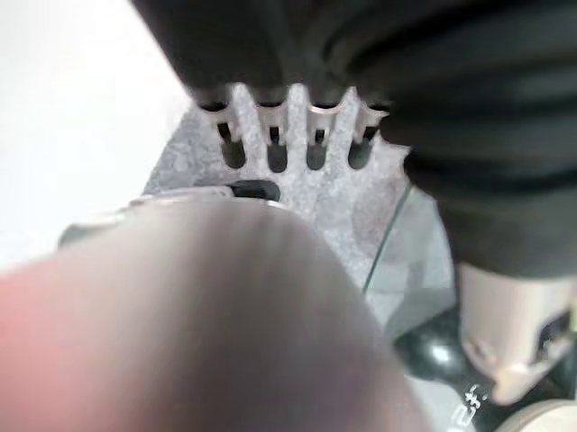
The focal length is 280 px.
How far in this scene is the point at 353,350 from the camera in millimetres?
103

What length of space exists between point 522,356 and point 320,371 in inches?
5.17

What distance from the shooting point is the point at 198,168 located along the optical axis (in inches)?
24.18

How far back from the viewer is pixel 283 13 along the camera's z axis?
2.88 inches

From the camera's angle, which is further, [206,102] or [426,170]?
[206,102]

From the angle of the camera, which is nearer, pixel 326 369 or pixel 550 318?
pixel 326 369

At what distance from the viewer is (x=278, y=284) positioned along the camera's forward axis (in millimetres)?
101

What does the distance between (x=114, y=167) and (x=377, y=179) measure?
0.597m

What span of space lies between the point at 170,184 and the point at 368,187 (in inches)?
18.57

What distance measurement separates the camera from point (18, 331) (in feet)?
0.395

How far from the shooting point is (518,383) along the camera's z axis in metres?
0.167

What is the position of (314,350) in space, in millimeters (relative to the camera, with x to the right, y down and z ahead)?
(6, 36, 86)

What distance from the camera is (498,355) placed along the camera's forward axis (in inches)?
6.19

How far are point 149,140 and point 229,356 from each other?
61.4 centimetres

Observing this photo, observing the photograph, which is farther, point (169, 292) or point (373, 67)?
point (169, 292)

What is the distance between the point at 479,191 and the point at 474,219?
13mm

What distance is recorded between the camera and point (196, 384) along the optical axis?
101 millimetres

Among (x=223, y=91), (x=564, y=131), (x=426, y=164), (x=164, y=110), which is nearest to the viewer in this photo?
(x=564, y=131)

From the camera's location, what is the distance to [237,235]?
13.0 centimetres

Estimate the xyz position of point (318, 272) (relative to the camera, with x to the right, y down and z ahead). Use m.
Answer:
(0.010, 0.017, 0.124)

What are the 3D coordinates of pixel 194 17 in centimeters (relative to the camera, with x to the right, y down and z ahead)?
(-2.8, -6.0, 7.9)

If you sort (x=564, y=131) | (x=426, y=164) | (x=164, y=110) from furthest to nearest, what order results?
(x=164, y=110)
(x=426, y=164)
(x=564, y=131)

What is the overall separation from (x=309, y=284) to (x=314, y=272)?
13 mm
